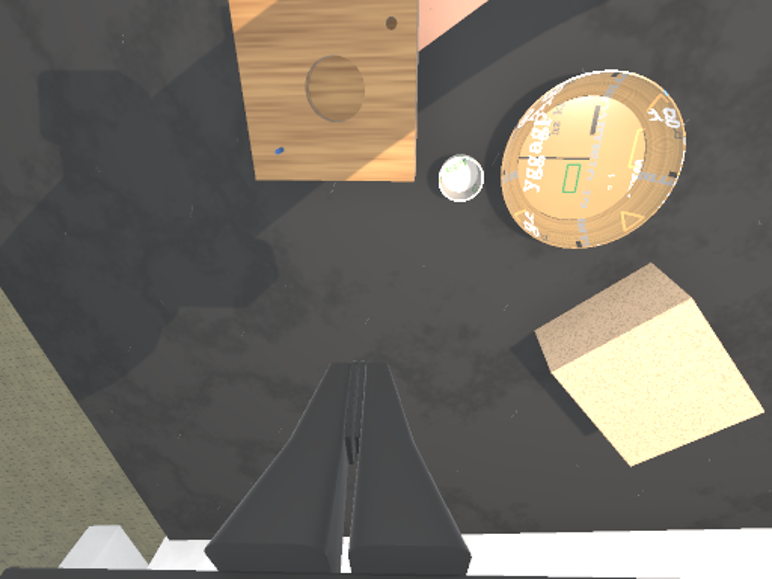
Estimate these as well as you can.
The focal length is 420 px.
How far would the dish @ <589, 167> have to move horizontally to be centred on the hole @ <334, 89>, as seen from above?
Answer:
8.4 inches
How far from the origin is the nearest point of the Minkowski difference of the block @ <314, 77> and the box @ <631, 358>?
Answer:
8.3 inches
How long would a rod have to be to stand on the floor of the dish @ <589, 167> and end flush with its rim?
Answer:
1.0 inches
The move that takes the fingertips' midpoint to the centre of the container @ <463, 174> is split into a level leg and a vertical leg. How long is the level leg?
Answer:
1.8 inches
